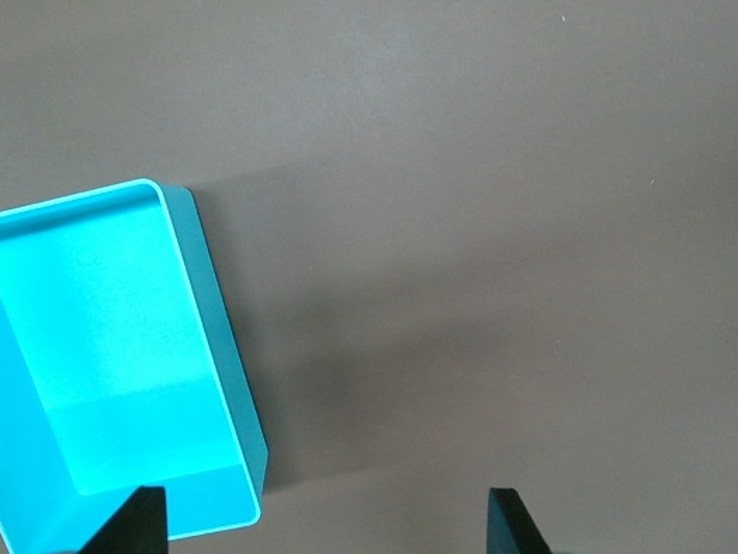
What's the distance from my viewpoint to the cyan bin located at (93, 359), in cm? 55.6
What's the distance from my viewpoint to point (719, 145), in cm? 52.3
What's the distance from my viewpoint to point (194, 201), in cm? 52.7
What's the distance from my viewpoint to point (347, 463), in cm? 58.8
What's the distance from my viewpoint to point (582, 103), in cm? 51.3
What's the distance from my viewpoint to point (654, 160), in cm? 52.5
